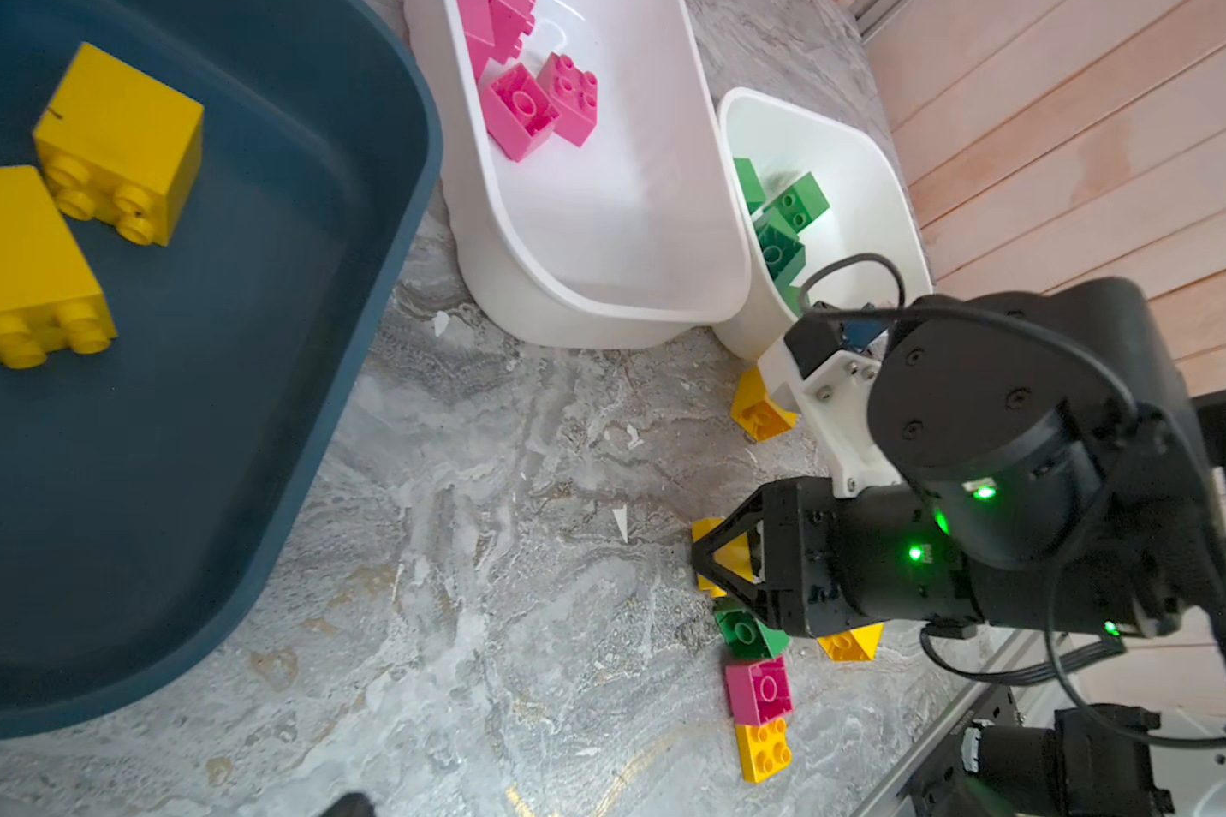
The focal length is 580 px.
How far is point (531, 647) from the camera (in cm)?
27.4
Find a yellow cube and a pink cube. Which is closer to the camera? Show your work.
Yellow cube: at (119, 129), depth ≈ 18.7 cm
Pink cube: at (569, 86), depth ≈ 33.1 cm
Depths: 18.7 < 33.1
Closer to the camera: yellow cube
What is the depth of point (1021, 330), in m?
0.16
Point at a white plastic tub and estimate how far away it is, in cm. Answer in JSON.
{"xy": [604, 233], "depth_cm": 35.6}
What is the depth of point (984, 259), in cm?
70.9
